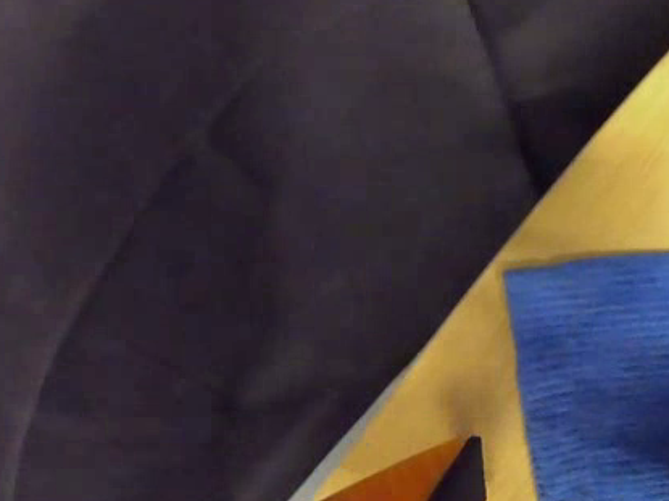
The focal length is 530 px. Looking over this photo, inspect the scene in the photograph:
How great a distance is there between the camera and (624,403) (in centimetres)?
15.1

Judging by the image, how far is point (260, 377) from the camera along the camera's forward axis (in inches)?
21.32

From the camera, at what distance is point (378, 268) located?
529 mm

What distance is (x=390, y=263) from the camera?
1.728 ft

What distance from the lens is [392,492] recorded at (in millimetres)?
124

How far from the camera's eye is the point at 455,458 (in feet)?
0.450

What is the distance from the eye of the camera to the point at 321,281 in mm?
541

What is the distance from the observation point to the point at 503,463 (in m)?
0.166
